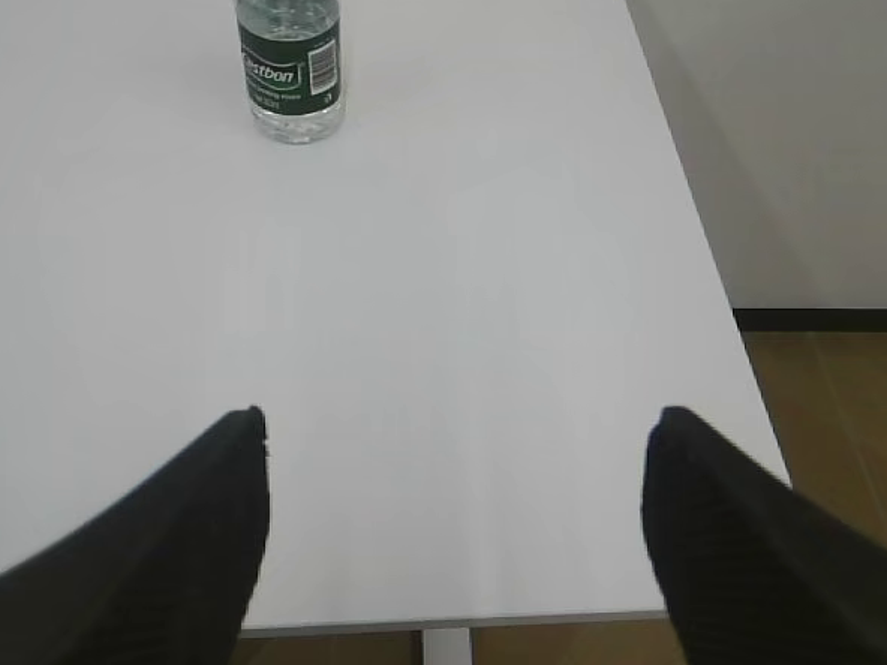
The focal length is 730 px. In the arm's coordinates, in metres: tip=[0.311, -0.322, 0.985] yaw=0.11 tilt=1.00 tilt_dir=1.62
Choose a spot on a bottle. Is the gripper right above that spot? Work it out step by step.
Bottle: pixel (288, 45)
Going straight down, the gripper lands at: (396, 623)
Error right in the image ≈ -0.067 m
Error up in the image ≈ 0.275 m
Image right, in the arm's axes = (cos(yaw), sin(yaw)) = (cos(0.11), sin(0.11)) = (0.994, 0.110)
Image up, in the arm's axes = (-sin(yaw), cos(yaw)) = (-0.110, 0.994)
Move = error right · image right + error up · image up = -0.067 · (0.994, 0.110) + 0.275 · (-0.110, 0.994) = (-0.097, 0.266) m
Goal = tip + move = (0.311, -0.322) + (-0.097, 0.266) = (0.214, -0.056) m
Distance to move = √((-0.097)² + 0.266²) = 0.283 m
Lined up (within 0.02 m)? 0.283 ≥ 0.02, so no
